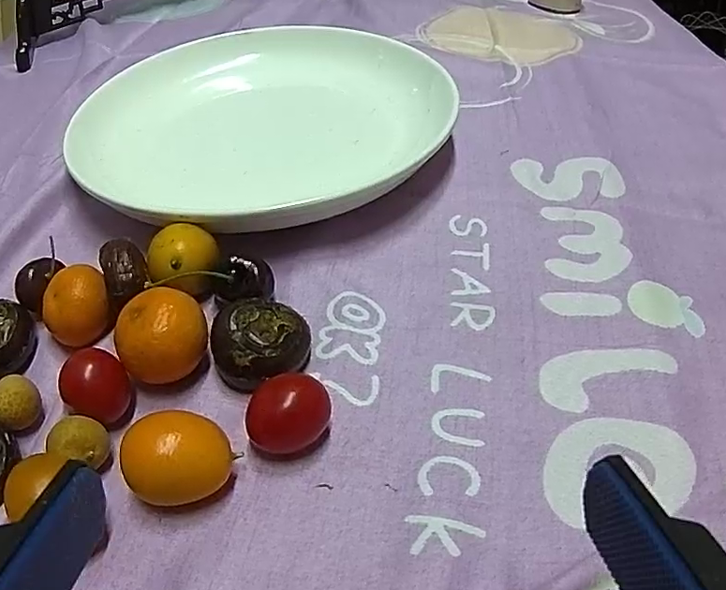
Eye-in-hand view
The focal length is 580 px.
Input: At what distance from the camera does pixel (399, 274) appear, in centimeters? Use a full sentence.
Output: From the viewpoint of this photo, pixel (399, 274) is 28.4 centimeters away.
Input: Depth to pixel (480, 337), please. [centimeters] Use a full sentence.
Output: Pixel (480, 337) has a depth from the camera of 25.4 centimeters.
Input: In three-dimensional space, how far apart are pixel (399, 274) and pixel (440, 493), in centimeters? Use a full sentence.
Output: The segment joining pixel (399, 274) and pixel (440, 493) has a length of 11.8 centimeters.
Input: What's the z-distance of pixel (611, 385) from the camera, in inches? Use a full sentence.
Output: Pixel (611, 385) sits 9.1 inches from the camera.
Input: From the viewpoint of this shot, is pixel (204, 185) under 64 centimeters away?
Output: yes
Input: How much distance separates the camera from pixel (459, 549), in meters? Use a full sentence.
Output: The estimated depth of pixel (459, 549) from the camera is 0.181 meters.
